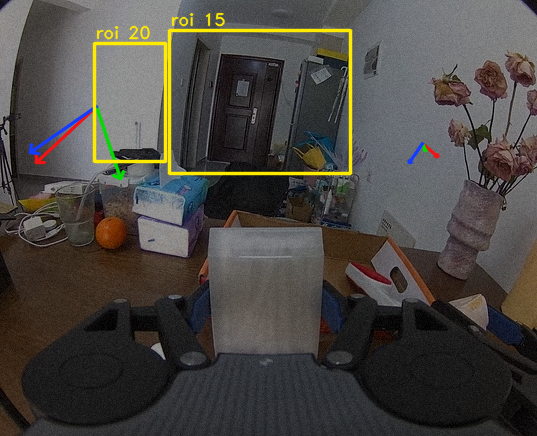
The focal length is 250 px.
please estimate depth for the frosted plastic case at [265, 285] 0.114 metres
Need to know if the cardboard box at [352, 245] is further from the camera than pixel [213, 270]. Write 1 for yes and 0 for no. 1
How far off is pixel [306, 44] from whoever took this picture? 3.585 metres
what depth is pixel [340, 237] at 0.485 metres
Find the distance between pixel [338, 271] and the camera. 0.462 metres
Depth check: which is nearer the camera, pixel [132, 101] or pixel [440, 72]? Pixel [440, 72]
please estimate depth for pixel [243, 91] 4.035 metres
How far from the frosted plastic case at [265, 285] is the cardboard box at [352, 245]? 0.414 metres
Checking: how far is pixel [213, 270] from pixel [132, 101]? 2.804 metres
